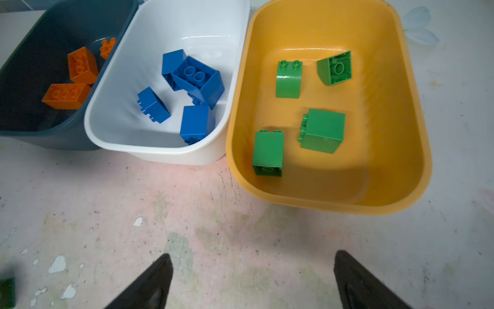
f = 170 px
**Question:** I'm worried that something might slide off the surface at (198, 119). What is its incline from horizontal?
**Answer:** 4 deg

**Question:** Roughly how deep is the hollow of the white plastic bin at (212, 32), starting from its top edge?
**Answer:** 0.064 m

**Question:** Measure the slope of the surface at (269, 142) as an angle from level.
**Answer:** 2 deg

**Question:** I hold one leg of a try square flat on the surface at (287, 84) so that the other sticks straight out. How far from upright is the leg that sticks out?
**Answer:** 67 deg

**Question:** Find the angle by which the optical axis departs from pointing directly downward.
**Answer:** 25 deg

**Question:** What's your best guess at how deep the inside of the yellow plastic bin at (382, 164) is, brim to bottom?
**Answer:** 0.065 m

